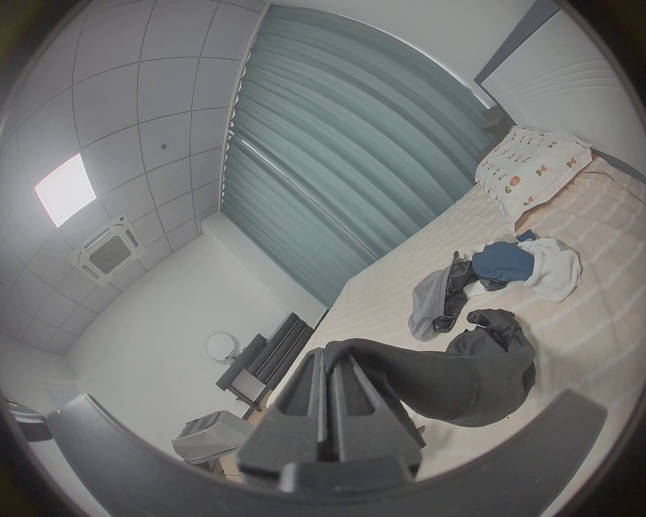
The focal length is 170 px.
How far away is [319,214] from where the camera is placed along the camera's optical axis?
1996 mm

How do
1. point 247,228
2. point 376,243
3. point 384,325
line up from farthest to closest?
point 247,228 > point 376,243 > point 384,325

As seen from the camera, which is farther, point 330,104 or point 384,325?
point 330,104

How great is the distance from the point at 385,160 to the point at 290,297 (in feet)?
8.305

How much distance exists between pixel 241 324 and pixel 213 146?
278.0 cm

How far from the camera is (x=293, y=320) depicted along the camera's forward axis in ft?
9.270

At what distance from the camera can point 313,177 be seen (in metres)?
1.742

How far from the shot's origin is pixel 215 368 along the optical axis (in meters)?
2.182

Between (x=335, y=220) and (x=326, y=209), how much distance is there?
0.159m

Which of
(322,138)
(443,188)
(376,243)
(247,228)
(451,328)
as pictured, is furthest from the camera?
(247,228)

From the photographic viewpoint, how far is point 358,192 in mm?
1611

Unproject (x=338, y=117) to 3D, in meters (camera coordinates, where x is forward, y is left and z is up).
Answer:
(1.255, -0.145, 1.233)

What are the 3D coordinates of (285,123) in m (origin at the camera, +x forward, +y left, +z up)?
(1.502, 0.382, 1.398)

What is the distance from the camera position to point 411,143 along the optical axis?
3.683 feet

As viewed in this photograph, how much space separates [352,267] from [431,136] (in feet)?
5.440

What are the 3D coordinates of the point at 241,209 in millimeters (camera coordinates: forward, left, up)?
(2761, 1389, 845)

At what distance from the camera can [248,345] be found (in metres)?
2.574

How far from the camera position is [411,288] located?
0.773 metres

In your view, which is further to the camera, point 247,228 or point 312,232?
point 247,228

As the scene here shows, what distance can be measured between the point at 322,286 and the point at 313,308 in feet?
1.801

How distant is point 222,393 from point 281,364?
1087 mm

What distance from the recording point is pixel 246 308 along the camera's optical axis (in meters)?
2.840

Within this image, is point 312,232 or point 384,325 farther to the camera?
point 312,232
